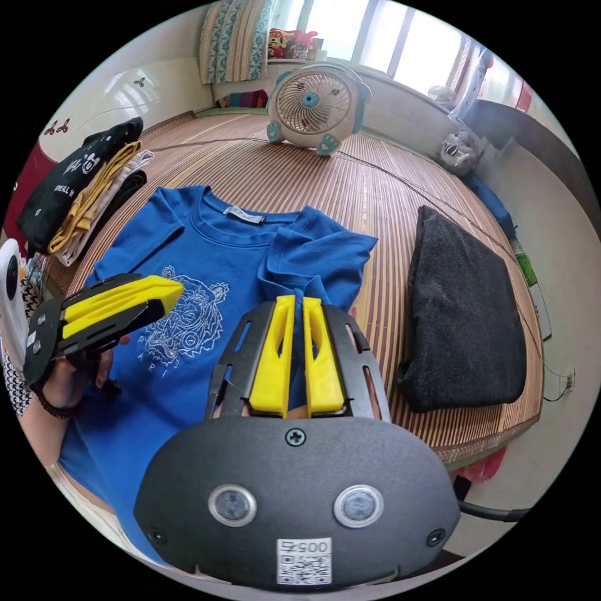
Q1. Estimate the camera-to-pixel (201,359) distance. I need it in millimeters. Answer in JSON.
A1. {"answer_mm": 174}

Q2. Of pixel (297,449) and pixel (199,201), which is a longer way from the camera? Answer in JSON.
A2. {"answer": "pixel (199,201)"}

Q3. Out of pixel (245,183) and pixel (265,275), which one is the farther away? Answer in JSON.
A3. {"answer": "pixel (245,183)"}

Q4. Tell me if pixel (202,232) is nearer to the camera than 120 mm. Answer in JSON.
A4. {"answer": false}

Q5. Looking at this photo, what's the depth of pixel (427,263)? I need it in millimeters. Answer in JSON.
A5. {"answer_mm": 212}

